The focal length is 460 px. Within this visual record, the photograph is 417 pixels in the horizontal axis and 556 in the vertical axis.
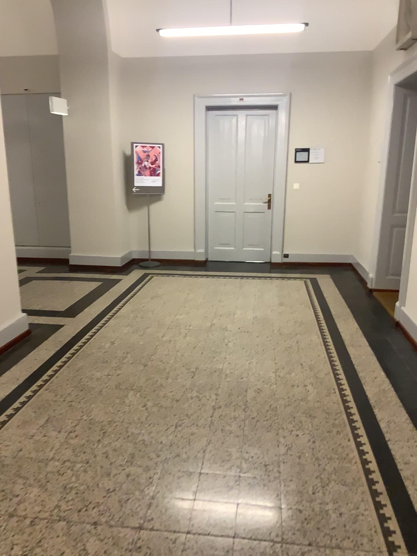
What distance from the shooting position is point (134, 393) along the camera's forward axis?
3129 millimetres

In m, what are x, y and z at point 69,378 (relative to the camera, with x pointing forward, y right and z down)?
(3.35, -1.00, 0.77)

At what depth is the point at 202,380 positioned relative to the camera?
3.32 metres

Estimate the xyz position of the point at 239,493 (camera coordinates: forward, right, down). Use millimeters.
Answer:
(2186, 149, 1050)

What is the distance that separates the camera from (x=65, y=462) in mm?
2400

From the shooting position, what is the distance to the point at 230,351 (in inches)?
150

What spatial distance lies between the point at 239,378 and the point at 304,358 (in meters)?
0.64

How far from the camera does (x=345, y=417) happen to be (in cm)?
283

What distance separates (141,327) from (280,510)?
250 centimetres

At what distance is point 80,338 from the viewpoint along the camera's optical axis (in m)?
4.06

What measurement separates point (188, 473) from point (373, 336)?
2.44 metres

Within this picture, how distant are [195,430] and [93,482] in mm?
668

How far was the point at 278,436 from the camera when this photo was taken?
2.63 m

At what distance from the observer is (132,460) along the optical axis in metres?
2.42

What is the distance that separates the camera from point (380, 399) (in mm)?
3025

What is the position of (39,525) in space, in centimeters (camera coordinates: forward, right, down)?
(198, -73, 109)

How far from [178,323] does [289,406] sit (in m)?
1.73

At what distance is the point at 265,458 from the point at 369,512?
0.57 metres
